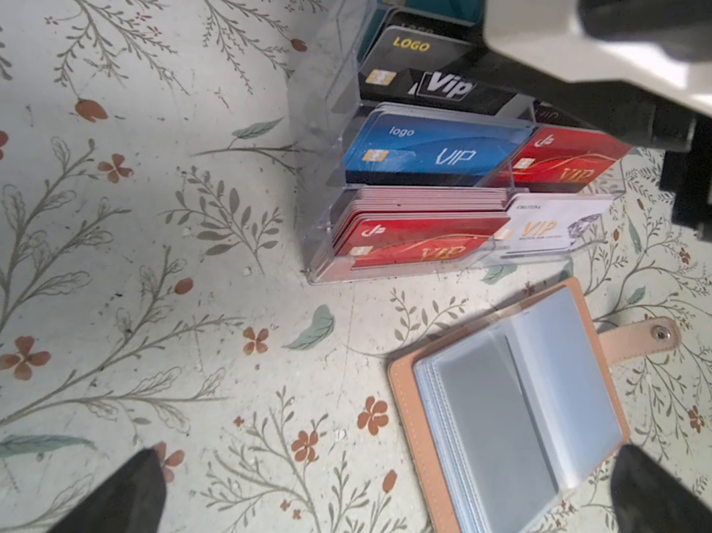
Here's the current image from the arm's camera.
Operator: Which way should the wrist shift in the image, right or left, to go from hovering above the strap @ (647, 329) to hovering above the credit cards @ (436, 152)?
Robot: left
Operator: If this photo were mirrored by mistake, on which side of the credit cards @ (436, 152) would the strap @ (647, 329) appear, left or right?
Robot: left
Operator: Treating the image as a 2D array with row 0 at the bottom, is the credit cards @ (436, 152) in a lower-numbered row than the strap @ (647, 329)?
Robot: no
